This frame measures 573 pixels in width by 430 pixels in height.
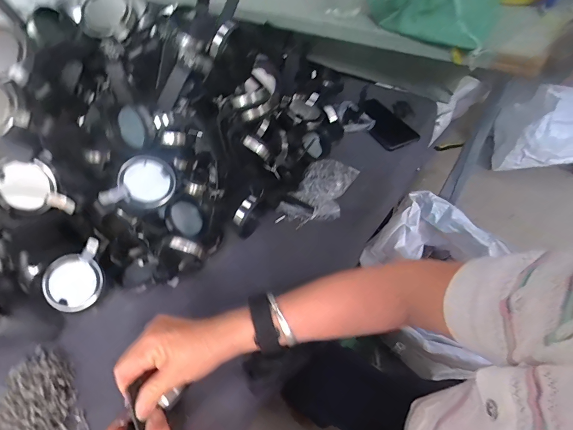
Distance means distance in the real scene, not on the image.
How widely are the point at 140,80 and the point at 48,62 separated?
115mm

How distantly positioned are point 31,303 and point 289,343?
36.0 cm

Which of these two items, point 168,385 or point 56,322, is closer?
point 168,385

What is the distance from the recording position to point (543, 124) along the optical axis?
1154mm

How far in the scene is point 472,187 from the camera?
1.36 m

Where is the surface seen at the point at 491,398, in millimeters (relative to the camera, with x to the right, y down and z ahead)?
(142, 127, 237)

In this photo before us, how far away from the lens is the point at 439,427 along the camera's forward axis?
269mm

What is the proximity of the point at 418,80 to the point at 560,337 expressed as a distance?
67.6 cm

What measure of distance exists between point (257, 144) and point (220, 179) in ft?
0.28

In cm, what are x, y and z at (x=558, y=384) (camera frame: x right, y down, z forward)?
(15.9, 9.9, 19.9)

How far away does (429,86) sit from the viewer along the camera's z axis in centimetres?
76.3

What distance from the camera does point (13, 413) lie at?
37.0 centimetres

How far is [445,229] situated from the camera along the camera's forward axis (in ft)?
2.55

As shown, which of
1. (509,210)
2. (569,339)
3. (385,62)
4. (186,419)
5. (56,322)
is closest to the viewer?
(569,339)

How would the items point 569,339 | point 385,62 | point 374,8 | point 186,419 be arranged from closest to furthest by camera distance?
point 569,339, point 186,419, point 374,8, point 385,62

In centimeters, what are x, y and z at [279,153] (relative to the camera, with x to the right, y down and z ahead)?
(-1.2, -10.1, 56.1)

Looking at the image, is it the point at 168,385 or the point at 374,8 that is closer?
the point at 168,385

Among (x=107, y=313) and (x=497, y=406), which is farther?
(x=107, y=313)

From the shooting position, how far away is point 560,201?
1.31 metres

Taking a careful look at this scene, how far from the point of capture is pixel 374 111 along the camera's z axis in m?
0.74

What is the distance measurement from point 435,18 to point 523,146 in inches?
33.64

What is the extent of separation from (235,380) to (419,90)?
72.4cm

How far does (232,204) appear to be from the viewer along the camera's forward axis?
55.0cm
